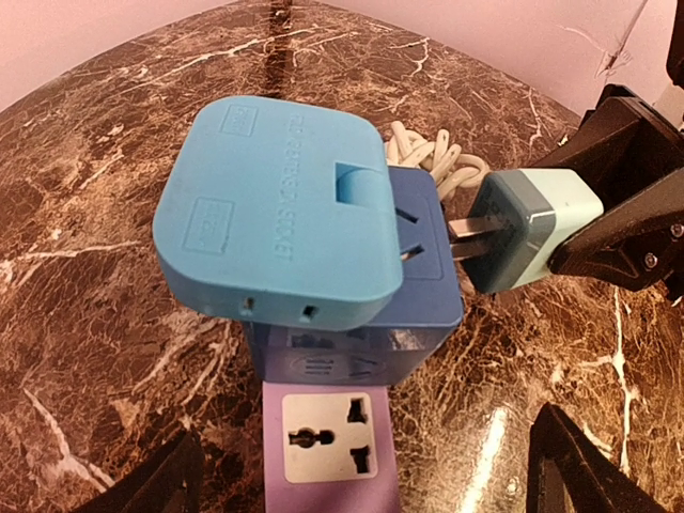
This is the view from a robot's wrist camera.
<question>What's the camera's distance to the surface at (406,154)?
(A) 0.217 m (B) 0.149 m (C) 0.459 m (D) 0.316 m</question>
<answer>A</answer>
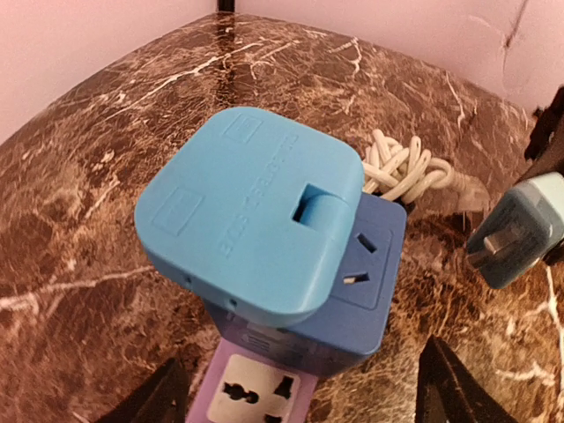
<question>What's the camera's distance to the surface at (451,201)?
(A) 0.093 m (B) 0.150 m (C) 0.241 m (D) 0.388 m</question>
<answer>C</answer>
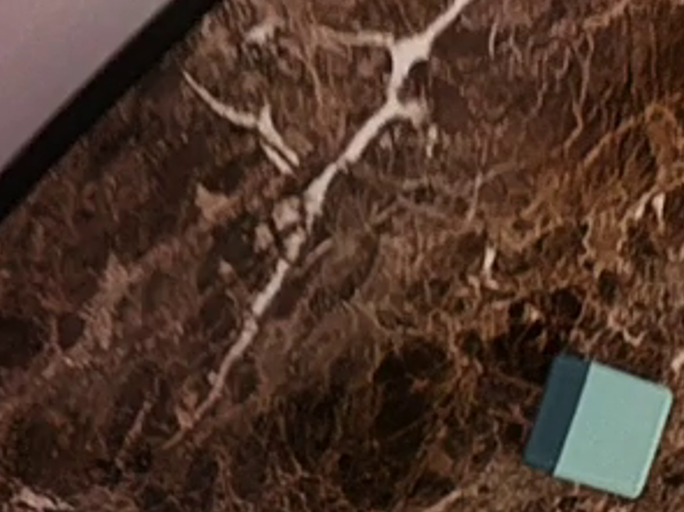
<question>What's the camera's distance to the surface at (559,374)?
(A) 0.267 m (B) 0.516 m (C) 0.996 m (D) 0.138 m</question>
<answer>A</answer>
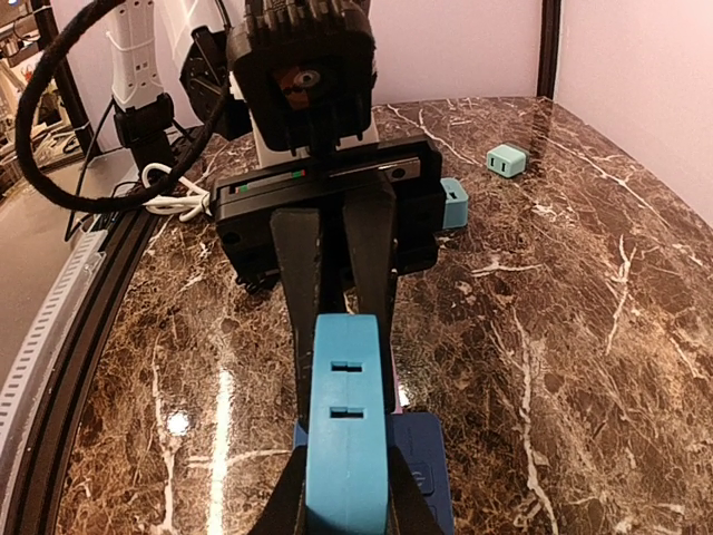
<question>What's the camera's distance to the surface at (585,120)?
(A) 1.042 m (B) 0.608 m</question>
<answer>B</answer>
